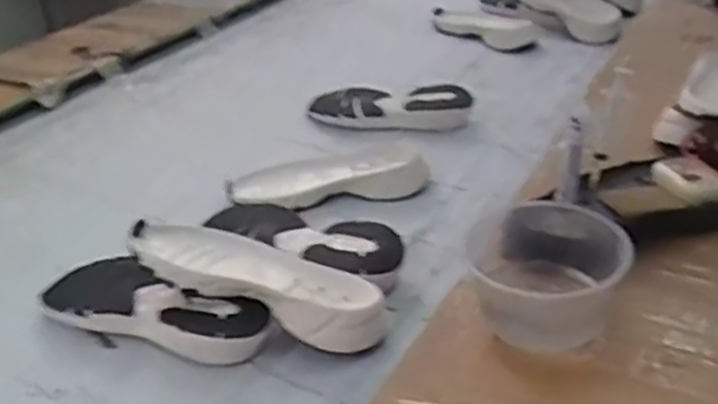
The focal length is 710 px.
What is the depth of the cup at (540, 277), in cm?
62.4
